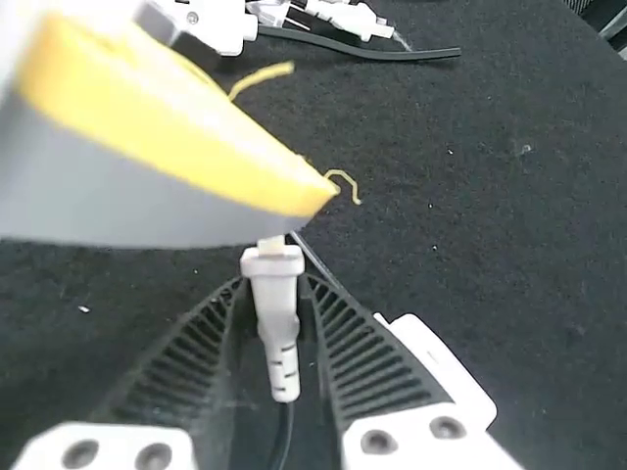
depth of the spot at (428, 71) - 274 millimetres.
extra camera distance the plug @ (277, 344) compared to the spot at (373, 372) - 32 millimetres.
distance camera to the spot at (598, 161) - 285 millimetres.
